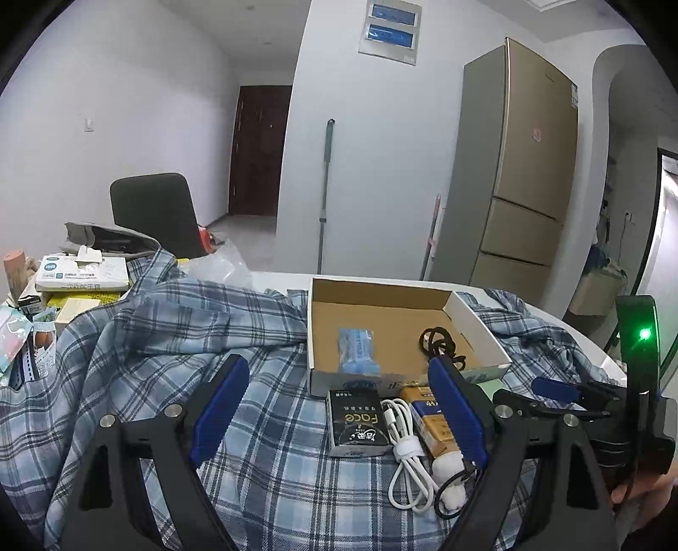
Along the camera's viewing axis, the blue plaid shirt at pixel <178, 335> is 24.5 cm out.
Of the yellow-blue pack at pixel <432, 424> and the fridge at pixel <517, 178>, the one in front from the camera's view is the yellow-blue pack.
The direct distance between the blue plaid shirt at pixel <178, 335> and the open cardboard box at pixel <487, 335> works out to 38.7 cm.
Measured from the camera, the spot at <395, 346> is 32.6 cm away.
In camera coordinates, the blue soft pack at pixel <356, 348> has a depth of 27.0 cm.
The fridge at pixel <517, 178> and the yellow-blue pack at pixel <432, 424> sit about 112.4 cm from each other.
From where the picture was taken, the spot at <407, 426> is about 19.7 cm away.
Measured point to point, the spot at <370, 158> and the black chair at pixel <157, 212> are 106.2 cm apart.
